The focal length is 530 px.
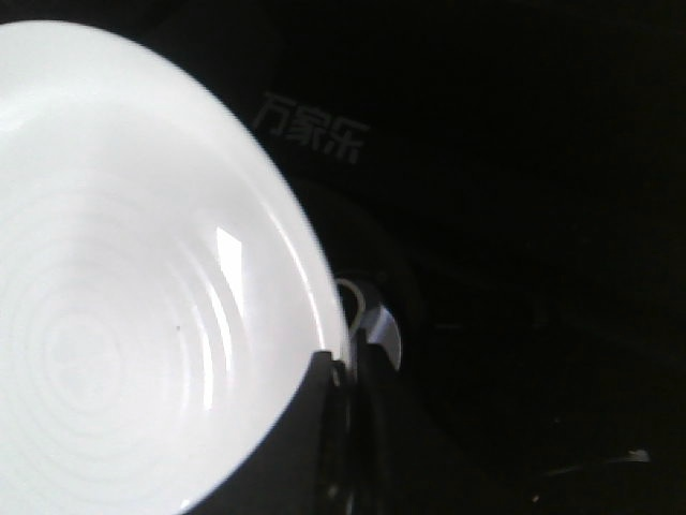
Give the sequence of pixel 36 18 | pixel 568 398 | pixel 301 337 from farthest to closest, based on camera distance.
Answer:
pixel 36 18 > pixel 568 398 > pixel 301 337

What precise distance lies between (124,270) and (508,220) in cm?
11.8

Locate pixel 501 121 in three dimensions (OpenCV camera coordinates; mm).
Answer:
(53, -41, 175)

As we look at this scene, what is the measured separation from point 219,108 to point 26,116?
6.0cm

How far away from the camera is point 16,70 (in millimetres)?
142

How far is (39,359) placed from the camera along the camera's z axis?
153 mm

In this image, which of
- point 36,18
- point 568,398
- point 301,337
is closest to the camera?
point 301,337

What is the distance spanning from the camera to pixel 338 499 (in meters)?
0.07

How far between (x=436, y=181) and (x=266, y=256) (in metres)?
0.07

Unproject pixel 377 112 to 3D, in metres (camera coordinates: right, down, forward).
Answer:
(0.014, -0.047, 0.187)

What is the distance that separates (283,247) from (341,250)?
0.192 ft

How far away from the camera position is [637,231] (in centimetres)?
16.2

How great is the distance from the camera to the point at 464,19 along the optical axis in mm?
182

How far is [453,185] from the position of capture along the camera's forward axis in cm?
17.7

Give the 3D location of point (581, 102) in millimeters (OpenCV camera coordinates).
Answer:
(77, -45, 169)

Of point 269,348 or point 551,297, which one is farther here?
point 551,297

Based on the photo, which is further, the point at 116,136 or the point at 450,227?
the point at 450,227

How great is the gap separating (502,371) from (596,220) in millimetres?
56

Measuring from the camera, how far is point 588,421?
6.29 inches

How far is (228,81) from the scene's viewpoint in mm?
206

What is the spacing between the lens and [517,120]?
0.17 m

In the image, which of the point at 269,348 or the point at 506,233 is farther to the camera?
the point at 506,233

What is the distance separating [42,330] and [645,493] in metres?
0.18
